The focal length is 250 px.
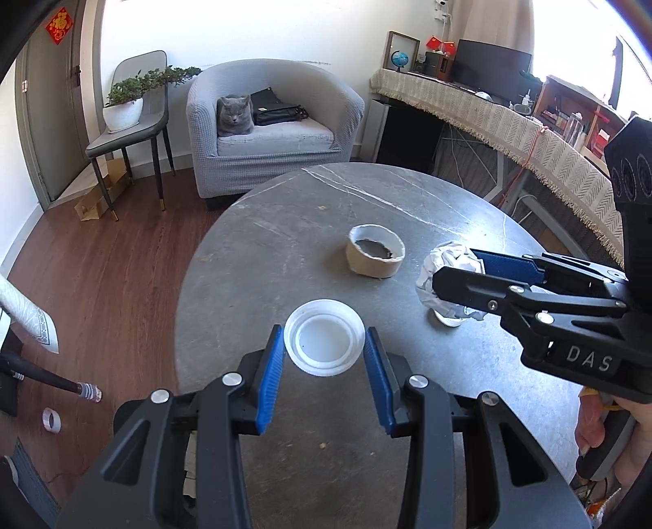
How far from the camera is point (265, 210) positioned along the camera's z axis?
9.65 inches

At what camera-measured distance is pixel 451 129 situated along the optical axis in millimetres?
1329

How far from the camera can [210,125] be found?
72.4 centimetres

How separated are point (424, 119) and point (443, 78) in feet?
1.242

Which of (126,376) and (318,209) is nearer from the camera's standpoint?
(318,209)

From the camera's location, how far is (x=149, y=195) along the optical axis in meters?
1.122

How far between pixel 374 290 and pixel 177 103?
1534 millimetres

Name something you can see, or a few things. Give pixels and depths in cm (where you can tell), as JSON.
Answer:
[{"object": "cloth-covered desk", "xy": [509, 118], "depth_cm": 59.7}, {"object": "tape roll", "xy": [52, 420]}, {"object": "large white plastic lid", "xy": [324, 343], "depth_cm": 12.3}, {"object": "cardboard tape ring", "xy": [376, 256]}, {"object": "cat", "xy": [234, 116], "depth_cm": 73.2}, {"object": "round grey marble table", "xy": [277, 261], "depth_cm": 20.0}]

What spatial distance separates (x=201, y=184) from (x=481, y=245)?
1.000m

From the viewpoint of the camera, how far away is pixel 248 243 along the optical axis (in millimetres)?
210

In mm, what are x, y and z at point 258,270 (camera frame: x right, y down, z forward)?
(-51, 1, 191)

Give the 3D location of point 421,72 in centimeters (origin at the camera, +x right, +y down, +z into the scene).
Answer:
(66.0, -132.7, 119.2)

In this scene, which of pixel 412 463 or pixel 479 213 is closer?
pixel 412 463

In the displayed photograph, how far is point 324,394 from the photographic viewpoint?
0.439 feet

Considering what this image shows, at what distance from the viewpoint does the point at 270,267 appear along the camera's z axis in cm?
19.5

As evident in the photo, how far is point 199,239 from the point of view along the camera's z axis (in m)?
0.940

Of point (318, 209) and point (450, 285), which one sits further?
point (318, 209)

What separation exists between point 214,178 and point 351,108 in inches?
24.29
